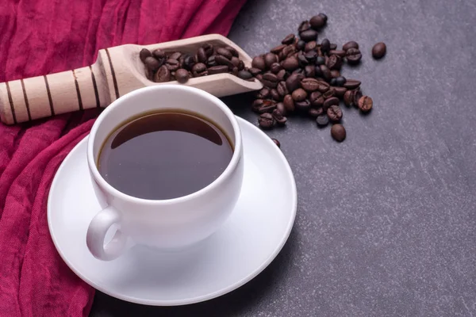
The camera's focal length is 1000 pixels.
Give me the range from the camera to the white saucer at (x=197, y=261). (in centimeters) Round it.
approximately 59 cm
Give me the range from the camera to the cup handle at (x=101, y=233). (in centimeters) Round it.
approximately 53 cm
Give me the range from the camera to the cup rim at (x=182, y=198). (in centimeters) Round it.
approximately 53 cm
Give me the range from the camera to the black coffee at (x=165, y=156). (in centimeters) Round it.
approximately 57 cm
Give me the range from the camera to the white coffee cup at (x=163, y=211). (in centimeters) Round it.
approximately 53 cm
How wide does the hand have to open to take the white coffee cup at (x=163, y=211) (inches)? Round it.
approximately 3 in
